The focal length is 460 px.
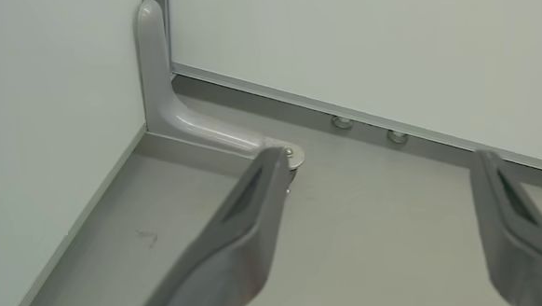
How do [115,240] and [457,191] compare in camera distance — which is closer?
[115,240]

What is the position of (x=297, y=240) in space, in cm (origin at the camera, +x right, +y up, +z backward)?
(3.8, -11.7, -62.7)

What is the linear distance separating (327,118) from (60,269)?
0.447 m

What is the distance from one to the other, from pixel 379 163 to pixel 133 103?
1.258ft

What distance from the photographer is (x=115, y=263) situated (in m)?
0.586

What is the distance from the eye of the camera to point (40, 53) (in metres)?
0.381

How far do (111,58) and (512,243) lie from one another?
0.475 metres

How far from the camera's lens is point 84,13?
0.421 meters

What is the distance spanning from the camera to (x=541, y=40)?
1.771 feet

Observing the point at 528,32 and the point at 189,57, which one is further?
the point at 189,57

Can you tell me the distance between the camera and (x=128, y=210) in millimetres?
637

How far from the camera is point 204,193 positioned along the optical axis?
0.665 metres

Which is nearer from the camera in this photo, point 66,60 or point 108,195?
point 66,60

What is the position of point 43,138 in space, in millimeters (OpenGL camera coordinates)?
(-186, 13, -420)

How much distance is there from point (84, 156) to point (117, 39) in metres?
0.121

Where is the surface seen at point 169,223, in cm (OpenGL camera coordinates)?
(-12.7, -9.0, -62.8)

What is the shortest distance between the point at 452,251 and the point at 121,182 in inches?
18.61

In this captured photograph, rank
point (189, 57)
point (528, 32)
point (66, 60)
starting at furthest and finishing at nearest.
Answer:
point (189, 57) > point (528, 32) > point (66, 60)

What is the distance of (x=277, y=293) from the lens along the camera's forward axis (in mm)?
573

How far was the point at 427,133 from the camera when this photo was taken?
69.4 centimetres

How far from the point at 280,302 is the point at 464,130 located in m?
0.375

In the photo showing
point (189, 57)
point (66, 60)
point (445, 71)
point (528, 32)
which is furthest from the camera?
point (189, 57)

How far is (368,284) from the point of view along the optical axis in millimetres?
590
